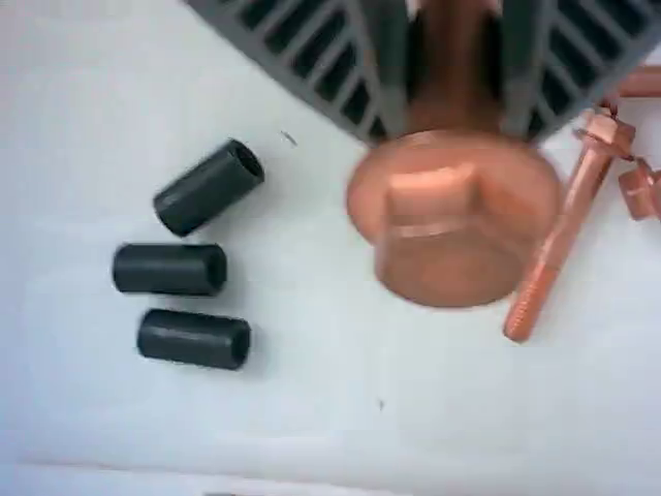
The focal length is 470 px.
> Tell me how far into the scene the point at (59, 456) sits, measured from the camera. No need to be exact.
27 centimeters
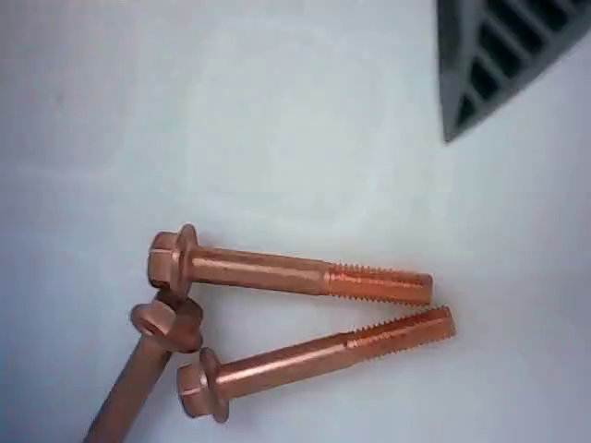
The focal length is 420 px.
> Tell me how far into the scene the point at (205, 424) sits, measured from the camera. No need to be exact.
23 centimeters
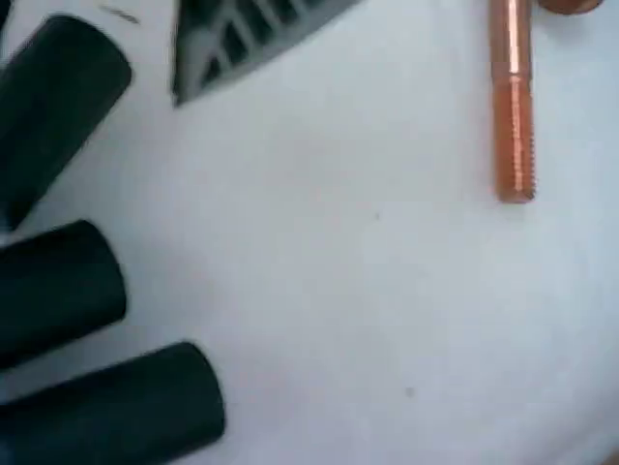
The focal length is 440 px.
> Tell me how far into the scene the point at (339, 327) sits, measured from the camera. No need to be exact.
15 centimeters
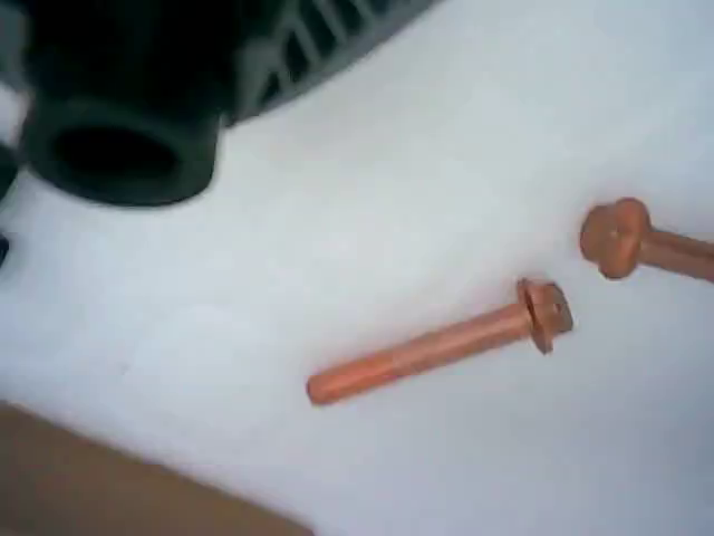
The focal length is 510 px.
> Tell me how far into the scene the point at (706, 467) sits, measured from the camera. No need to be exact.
20 centimeters
